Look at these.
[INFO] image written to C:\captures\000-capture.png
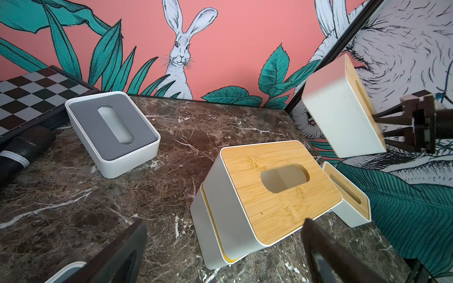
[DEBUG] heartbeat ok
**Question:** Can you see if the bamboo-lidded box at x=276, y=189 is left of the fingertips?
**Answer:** No

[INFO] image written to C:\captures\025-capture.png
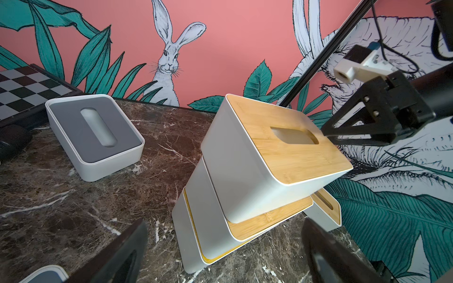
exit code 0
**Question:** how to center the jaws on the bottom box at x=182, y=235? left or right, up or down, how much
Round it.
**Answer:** Just 7 cm left and 20 cm down.

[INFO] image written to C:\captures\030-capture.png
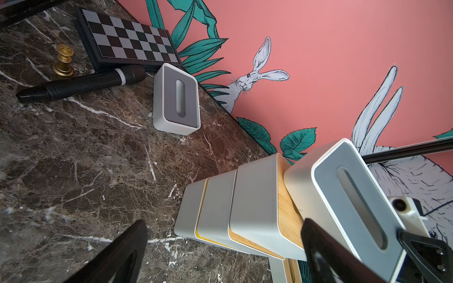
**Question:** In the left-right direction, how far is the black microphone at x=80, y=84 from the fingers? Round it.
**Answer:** Roughly 28 cm left for the black microphone at x=80, y=84.

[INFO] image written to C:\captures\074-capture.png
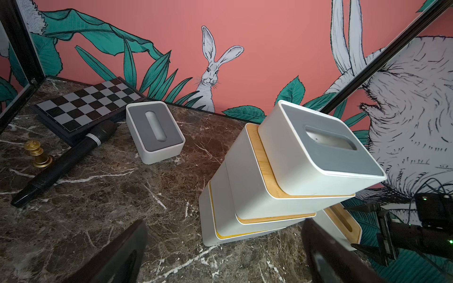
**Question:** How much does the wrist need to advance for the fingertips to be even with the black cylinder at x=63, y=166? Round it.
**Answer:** Around 22 cm to go.

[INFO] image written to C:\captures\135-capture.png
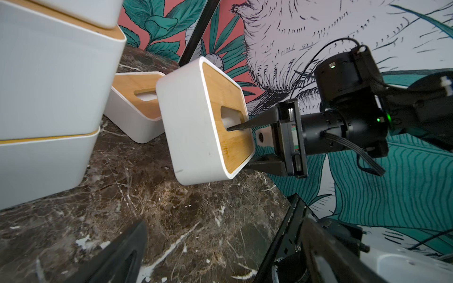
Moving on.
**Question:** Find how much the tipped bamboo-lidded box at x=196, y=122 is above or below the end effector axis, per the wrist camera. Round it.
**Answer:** It's 3 cm up.

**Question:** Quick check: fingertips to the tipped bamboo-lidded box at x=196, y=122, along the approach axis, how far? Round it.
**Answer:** It's 8 cm.

